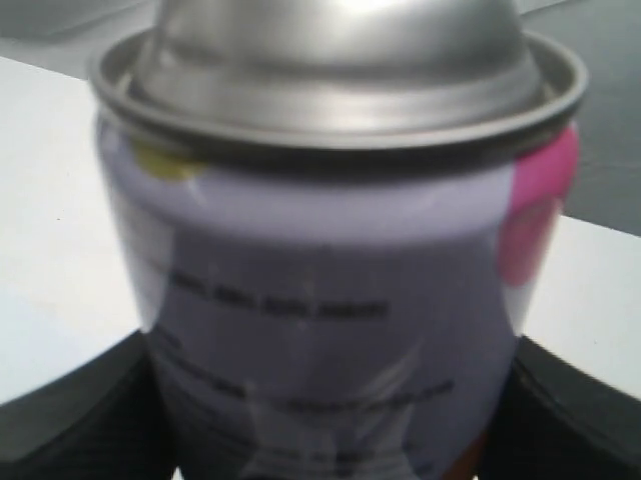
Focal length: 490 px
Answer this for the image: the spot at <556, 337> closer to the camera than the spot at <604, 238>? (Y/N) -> Y
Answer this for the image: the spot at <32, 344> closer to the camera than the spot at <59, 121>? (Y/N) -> Y
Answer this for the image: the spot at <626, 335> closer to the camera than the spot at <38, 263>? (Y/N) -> Y
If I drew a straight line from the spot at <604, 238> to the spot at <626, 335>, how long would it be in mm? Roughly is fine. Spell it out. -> one hundred three millimetres
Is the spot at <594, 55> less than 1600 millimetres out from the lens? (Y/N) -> Y
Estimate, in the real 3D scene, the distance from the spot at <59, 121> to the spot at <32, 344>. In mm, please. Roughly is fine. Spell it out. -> three hundred sixty-five millimetres
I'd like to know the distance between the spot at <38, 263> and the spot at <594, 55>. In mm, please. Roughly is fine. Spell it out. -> six hundred sixty-three millimetres
